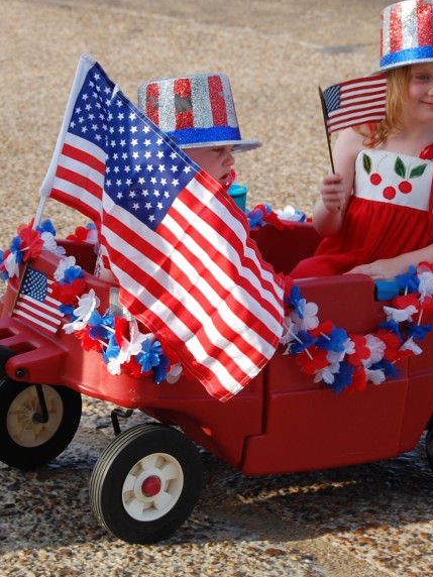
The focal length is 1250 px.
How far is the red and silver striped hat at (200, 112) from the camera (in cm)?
301.6
